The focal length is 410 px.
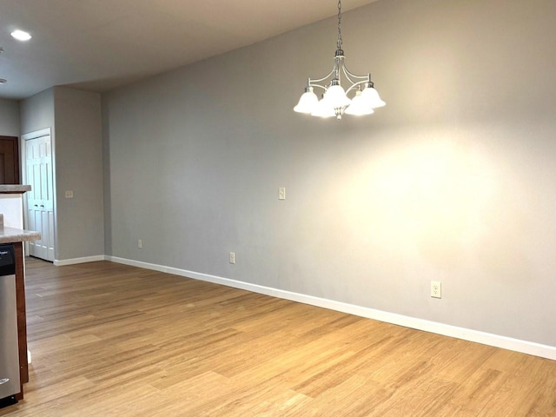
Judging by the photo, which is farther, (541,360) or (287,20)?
(287,20)

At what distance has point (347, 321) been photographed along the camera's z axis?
11.3 feet

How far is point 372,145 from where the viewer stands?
345 centimetres

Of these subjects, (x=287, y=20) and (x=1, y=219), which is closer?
(x=1, y=219)

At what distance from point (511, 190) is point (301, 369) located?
6.10 feet

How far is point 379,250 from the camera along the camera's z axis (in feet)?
11.3

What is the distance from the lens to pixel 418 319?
10.7ft

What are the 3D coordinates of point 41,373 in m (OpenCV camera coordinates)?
(-1.45, 1.01, 2.49)

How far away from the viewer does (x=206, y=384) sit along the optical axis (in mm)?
2344

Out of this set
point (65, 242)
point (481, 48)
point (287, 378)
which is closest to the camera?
point (287, 378)

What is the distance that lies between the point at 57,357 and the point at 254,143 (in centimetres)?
266

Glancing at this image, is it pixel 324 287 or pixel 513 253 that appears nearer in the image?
pixel 513 253

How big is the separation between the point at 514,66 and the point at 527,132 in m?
0.46

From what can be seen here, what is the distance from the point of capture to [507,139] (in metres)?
2.80

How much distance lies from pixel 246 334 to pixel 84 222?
4269 millimetres

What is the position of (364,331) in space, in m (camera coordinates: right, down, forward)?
(0.68, 0.97, 3.20)

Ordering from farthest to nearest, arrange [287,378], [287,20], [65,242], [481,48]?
1. [65,242]
2. [287,20]
3. [481,48]
4. [287,378]

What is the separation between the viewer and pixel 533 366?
8.42ft

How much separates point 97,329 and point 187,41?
115 inches

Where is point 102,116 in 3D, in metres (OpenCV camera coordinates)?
(-2.79, -1.45, 6.45)

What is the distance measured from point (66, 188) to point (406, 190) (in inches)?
200

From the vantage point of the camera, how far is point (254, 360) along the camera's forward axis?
268cm

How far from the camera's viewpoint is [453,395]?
2.20 m
